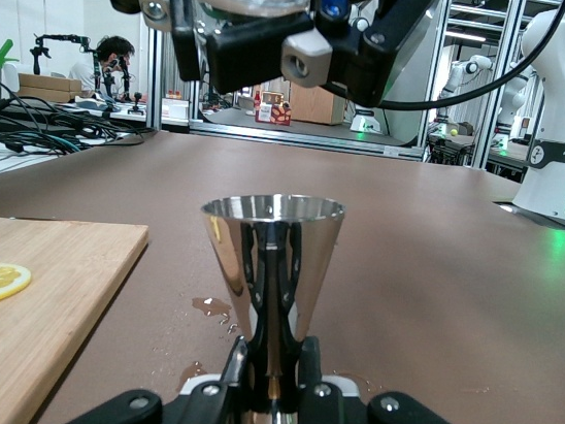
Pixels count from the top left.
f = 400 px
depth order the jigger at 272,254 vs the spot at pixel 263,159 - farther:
The spot at pixel 263,159.
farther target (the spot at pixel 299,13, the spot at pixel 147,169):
The spot at pixel 147,169.
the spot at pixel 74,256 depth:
34.4 cm.
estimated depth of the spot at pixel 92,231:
40.2 cm.
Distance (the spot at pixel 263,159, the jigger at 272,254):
100.7 cm.
